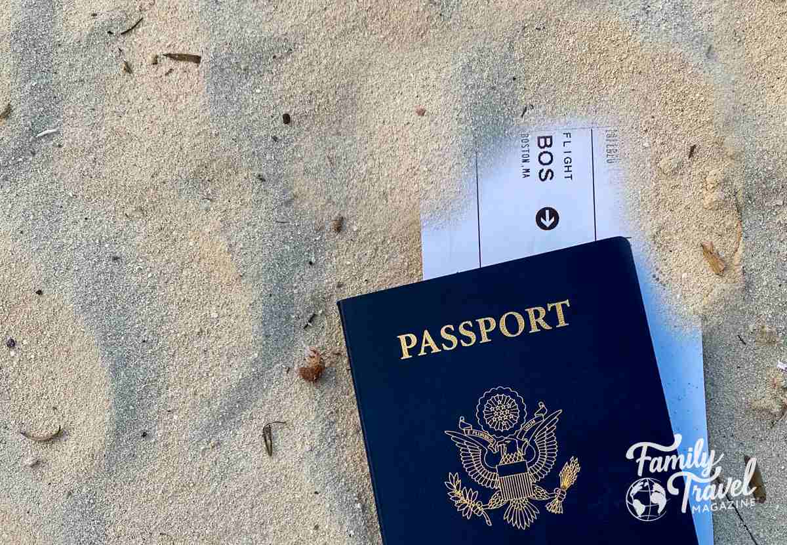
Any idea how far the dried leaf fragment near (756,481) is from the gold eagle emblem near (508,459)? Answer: 80mm
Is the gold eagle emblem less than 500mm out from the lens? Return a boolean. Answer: true
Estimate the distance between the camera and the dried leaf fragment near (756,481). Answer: 280mm
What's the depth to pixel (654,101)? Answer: 282mm
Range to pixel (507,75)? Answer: 284mm
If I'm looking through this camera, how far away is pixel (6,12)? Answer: 284mm
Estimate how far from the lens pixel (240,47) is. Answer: 283mm
